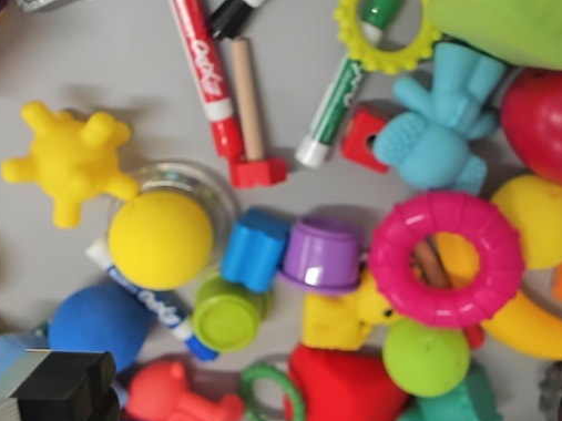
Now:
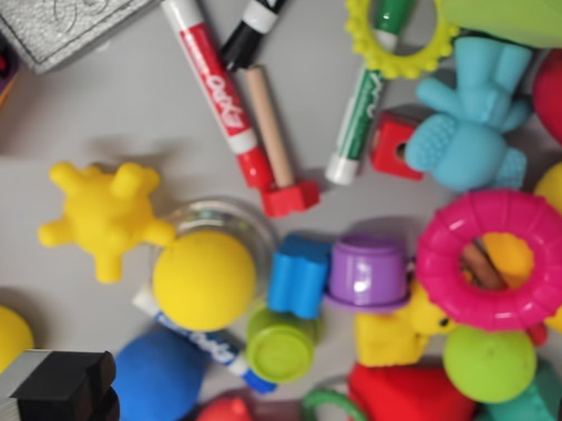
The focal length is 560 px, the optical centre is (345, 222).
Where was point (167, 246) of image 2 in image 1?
[129, 201]
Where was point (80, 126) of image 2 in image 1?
[58, 70]
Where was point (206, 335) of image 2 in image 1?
[155, 295]
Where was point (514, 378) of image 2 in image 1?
[446, 375]
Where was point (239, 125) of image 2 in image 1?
[218, 93]
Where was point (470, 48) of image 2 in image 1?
[449, 53]
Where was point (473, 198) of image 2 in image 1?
[432, 197]
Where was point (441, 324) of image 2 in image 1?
[385, 314]
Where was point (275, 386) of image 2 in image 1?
[216, 354]
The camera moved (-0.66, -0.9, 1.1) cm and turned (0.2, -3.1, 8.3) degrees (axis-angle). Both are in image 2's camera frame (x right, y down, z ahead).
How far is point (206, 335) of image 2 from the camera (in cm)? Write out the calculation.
In image 1: (155, 295)
Lens distortion: small
Without the rotation = (155, 295) rotated by (-0.2, 3.1, -8.3) degrees = (200, 320)
Shift in y = 320 - 335 = -15 px
Pixels from centre = 320 - 222 = 98 px
Depth = (focal length * move down - pixels from centre * move ahead) / shift = (560 * (-0.9) - 98 * 1.1) / (-15) = (-504 - 107.8) / (-15) = -611.8 / (-15) = 40.8 cm
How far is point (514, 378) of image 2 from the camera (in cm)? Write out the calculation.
In image 1: (446, 375)
Lens distortion: small
Without the rotation = (446, 375) rotated by (-0.2, 3.1, -8.3) degrees = (499, 360)
Shift in y = 360 - 378 = -18 px
Pixels from centre = 360 - 222 = 138 px
Depth = (focal length * move down - pixels from centre * move ahead) / shift = (560 * (-0.9) - 138 * 1.1) / (-18) = (-504 - 151.8) / (-18) = -655.8 / (-18) = 36.4 cm
